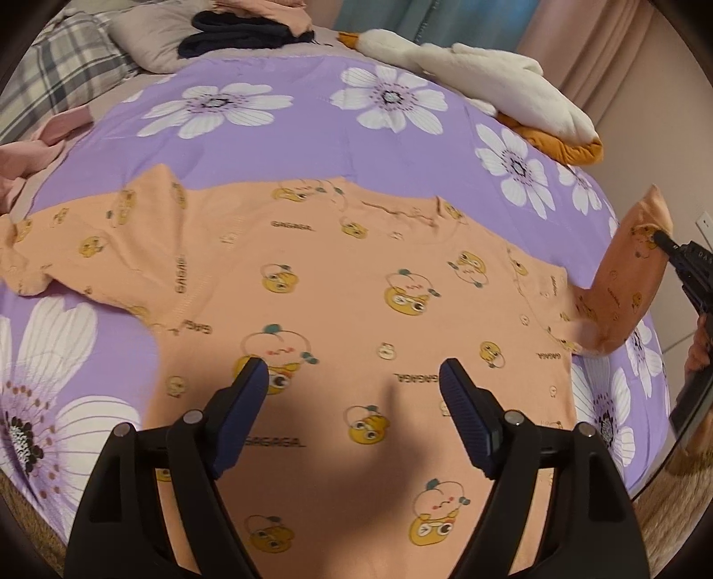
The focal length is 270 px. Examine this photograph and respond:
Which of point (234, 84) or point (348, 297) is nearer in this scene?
point (348, 297)

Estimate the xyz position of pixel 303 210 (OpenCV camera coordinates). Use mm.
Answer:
(-47, -69, 227)

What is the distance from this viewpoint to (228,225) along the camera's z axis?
0.20 m

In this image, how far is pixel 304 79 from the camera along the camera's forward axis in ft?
1.36

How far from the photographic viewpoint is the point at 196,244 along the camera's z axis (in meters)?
0.17

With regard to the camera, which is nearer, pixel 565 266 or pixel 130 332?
pixel 130 332

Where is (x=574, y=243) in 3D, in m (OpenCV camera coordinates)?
(0.436, -0.096, 0.417)

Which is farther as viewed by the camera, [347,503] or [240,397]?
[347,503]

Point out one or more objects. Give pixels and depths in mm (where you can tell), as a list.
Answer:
- lilac bedsheet (285,129): 311 mm
- little shirt (356,285): 200 mm
- grey plaid pillow (58,67)
- white plush goose (481,75): 463 mm

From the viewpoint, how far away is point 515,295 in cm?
25.2

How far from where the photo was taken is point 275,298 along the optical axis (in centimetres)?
17.5

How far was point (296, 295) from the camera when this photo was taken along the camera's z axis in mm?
181

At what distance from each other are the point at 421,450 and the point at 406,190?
10.45 inches

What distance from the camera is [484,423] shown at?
2.79 inches

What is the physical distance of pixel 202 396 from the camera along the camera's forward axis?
0.406 feet

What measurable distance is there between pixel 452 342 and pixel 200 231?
0.692 feet

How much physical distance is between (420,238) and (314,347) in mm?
148

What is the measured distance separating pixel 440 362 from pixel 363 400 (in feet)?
0.21
